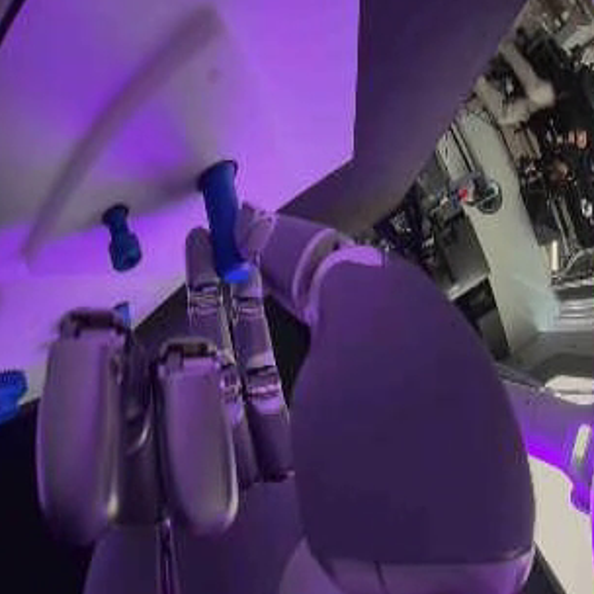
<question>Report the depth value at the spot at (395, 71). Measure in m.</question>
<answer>about 0.132 meters</answer>
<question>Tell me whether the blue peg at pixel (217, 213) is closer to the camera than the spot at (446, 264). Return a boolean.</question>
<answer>true</answer>
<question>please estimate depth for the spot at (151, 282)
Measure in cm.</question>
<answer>about 18.2 centimeters</answer>
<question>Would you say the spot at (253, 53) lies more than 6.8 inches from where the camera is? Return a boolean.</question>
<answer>false</answer>
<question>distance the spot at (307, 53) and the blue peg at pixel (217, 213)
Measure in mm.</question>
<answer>about 69 millimeters</answer>
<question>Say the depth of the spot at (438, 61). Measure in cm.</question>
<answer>about 13.9 centimeters</answer>
